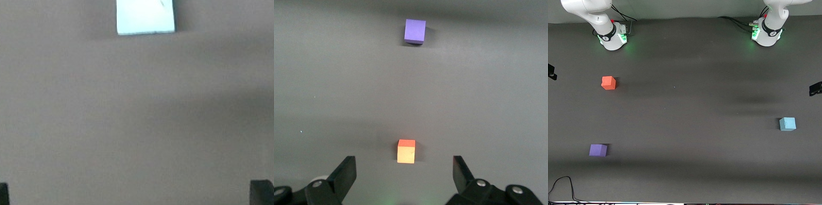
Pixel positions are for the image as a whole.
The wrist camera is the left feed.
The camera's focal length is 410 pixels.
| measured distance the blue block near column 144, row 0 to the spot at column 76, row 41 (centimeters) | 10.7 |
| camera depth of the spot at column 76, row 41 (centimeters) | 46.8 |
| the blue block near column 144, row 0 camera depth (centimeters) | 39.9 |
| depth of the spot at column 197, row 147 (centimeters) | 50.3 |
